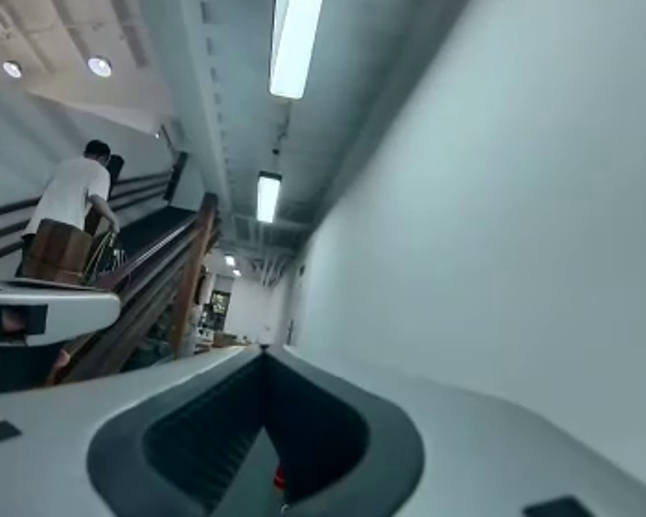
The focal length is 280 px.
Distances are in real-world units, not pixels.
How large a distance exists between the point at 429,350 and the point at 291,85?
4.194 feet

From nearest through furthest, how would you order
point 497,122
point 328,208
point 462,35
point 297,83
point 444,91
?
point 497,122 → point 462,35 → point 444,91 → point 297,83 → point 328,208

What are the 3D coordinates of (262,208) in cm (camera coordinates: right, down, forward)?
(-66.8, -54.5, 300.8)

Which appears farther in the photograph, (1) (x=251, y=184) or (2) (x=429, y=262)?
(1) (x=251, y=184)

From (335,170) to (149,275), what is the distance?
6.364ft

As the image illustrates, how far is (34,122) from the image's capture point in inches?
57.30

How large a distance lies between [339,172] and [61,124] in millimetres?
2947

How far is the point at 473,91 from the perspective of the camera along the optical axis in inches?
28.94

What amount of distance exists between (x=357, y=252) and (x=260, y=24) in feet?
4.809

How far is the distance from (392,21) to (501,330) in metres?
1.467

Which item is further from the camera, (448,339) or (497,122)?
(448,339)

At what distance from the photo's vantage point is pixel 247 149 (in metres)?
2.474

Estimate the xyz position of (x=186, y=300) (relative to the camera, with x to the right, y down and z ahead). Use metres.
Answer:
(-1.386, 0.483, 2.691)

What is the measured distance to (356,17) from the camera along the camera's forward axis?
1.133 meters

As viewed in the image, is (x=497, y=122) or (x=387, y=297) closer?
(x=497, y=122)

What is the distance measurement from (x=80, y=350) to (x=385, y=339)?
1.452 m

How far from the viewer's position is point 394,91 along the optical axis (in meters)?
1.402

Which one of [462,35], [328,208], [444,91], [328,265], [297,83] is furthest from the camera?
[328,208]

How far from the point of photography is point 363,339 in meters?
1.395

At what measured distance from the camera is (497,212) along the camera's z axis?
0.650 metres

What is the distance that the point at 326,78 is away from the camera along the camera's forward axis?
61.64 inches

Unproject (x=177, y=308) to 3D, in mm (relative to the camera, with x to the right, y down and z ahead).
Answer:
(-1466, 562, 2642)

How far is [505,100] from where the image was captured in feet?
1.995
